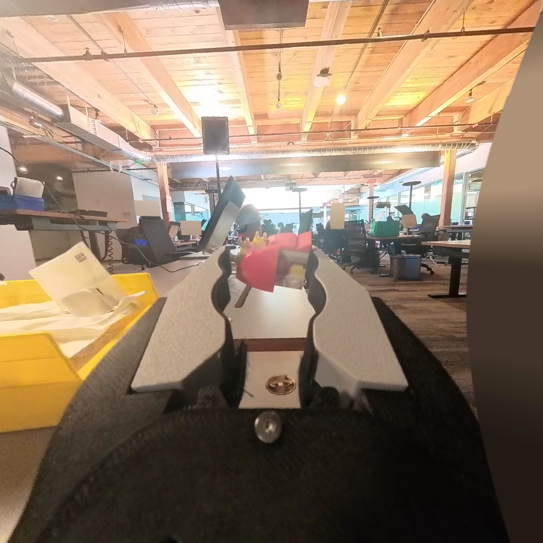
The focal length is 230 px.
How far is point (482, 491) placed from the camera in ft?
0.147

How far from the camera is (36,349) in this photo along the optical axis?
18.6cm

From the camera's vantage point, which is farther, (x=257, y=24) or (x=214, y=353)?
(x=257, y=24)

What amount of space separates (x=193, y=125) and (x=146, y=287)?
542.1 cm

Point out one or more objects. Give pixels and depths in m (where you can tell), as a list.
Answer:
- small red packet (258,270): 0.124 m
- tilted monitor (223,217)
- grey table (273,311): 0.481 m
- yellow bin (35,370): 0.192 m

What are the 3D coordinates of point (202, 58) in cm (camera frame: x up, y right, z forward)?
(318.8, -102.6, 340.8)

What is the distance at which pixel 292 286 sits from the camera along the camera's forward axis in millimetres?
129

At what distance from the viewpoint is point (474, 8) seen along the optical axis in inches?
107.95

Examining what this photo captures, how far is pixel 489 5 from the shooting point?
2712 millimetres

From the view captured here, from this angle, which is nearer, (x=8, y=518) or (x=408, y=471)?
(x=408, y=471)

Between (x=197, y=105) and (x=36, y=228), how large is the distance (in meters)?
4.234

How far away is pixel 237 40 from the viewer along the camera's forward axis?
2.810 metres

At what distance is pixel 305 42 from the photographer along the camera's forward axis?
8.104 feet

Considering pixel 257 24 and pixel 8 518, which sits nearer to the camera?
pixel 8 518

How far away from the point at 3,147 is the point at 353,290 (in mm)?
6359

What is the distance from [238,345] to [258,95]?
530.7 cm

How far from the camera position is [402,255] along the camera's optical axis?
3.712 m

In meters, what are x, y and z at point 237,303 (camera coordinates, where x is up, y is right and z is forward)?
(-0.075, -0.080, 0.541)
